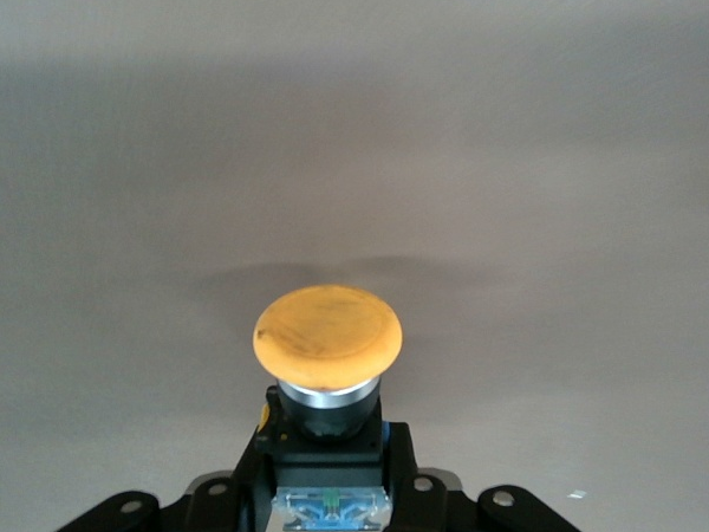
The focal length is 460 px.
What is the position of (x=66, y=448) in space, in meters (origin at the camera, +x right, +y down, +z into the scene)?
(-0.126, 0.080, 0.200)

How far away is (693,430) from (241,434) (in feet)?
0.669

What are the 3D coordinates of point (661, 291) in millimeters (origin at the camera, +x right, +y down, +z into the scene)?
(114, 9, 167)

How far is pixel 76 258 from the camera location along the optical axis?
156mm

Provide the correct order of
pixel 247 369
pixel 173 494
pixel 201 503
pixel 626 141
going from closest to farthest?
pixel 201 503, pixel 626 141, pixel 247 369, pixel 173 494

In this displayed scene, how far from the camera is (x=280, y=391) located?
0.118 m

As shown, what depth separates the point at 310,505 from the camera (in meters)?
0.133

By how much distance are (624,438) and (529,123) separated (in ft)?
0.513

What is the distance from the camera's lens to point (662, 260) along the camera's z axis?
16.1cm

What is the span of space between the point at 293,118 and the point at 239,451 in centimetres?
14.7

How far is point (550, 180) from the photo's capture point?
146 mm

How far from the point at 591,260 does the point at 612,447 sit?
10.5 centimetres

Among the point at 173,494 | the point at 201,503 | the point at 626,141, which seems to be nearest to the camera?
the point at 201,503

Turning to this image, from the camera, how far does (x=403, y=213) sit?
150 mm

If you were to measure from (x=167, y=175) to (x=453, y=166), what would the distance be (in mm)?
89

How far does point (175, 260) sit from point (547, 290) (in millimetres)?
132

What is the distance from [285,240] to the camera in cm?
15.4

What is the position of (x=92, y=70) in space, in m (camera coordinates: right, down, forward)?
(-0.072, -0.054, 0.128)

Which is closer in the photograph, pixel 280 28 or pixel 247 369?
pixel 280 28

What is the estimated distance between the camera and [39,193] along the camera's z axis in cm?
14.4

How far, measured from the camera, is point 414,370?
0.182 meters

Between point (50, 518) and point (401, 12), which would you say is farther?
point (50, 518)

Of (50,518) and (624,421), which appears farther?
(50,518)
